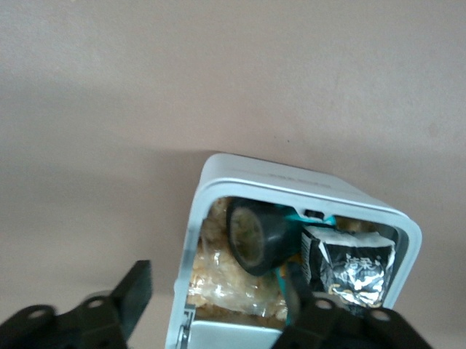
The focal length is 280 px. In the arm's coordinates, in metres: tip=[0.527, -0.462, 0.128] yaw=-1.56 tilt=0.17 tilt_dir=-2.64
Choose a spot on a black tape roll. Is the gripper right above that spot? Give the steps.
Black tape roll: pixel (264, 239)
Spot straight below the gripper: (216, 257)
Gap right in the picture ≈ 0.029 m
Gap up in the picture ≈ 0.023 m
Picture right, in the arm's axes = (cos(yaw), sin(yaw)) = (cos(-1.56), sin(-1.56)) = (0.011, -1.000)
Picture up, in the arm's axes = (-sin(yaw), cos(yaw)) = (1.000, 0.011)
Move = gap right × picture right + gap up × picture up = 0.029 × (0.011, -1.000) + 0.023 × (1.000, 0.011) = (0.023, -0.029) m
Goal = tip + move = (0.527, -0.462) + (0.023, -0.029) = (0.550, -0.491) m
Length of the move = √(0.023² + (-0.029)²) = 0.037 m
Lined up (within 0.02 m)? 0.037 ≥ 0.02, so no
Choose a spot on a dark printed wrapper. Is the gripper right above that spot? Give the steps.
Dark printed wrapper: pixel (346, 265)
Spot straight below the gripper: (216, 257)
Gap right in the picture ≈ 0.076 m
Gap up in the picture ≈ 0.010 m, ignoring height (the point only appears below the landing spot because of the viewpoint)
Picture right, in the arm's axes = (cos(yaw), sin(yaw)) = (cos(-1.56), sin(-1.56)) = (0.011, -1.000)
Picture up, in the arm's axes = (-sin(yaw), cos(yaw)) = (1.000, 0.011)
Move = gap right × picture right + gap up × picture up = 0.076 × (0.011, -1.000) + 0.010 × (1.000, 0.011) = (0.011, -0.076) m
Goal = tip + move = (0.527, -0.462) + (0.011, -0.076) = (0.538, -0.538) m
Length of the move = √(0.011² + (-0.076)²) = 0.077 m
Lined up (within 0.02 m)? 0.077 ≥ 0.02, so no
